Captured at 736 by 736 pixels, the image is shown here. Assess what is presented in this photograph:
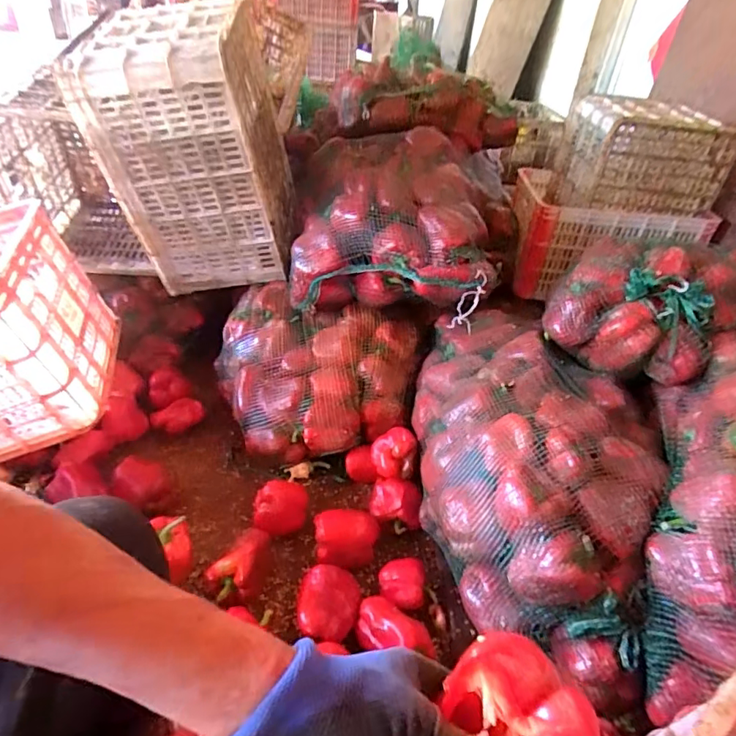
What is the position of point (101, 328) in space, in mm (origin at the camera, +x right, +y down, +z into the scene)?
(-543, -81, 1039)

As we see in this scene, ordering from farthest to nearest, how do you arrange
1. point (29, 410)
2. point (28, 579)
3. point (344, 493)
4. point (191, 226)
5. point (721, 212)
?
point (721, 212) → point (191, 226) → point (344, 493) → point (29, 410) → point (28, 579)

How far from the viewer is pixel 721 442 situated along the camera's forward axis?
71.5 centimetres

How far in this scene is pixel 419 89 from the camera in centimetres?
138.0

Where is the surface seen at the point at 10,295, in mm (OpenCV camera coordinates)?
(-532, -108, 759)

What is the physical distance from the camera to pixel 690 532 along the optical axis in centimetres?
65.8

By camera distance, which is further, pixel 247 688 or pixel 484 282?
pixel 484 282

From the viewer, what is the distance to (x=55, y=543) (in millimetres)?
278

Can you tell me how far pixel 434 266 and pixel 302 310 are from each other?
30.6cm

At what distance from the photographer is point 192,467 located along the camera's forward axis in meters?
1.012

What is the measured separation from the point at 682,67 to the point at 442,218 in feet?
3.983

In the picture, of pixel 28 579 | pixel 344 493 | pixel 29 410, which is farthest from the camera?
pixel 344 493

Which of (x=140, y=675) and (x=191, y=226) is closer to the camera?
(x=140, y=675)

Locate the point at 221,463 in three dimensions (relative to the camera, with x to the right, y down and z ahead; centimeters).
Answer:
(-29.8, 19.4, 103.7)

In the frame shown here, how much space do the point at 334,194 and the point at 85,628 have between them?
996 mm

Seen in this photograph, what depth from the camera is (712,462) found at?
27.52 inches

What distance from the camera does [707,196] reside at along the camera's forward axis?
54.66 inches

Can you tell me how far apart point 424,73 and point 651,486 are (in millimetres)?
1236

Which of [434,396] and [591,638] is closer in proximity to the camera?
[591,638]

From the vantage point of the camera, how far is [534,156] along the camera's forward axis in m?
2.553

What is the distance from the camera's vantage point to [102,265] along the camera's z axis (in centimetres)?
123.0

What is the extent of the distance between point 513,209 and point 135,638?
1.523m

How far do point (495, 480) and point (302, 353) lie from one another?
502 millimetres
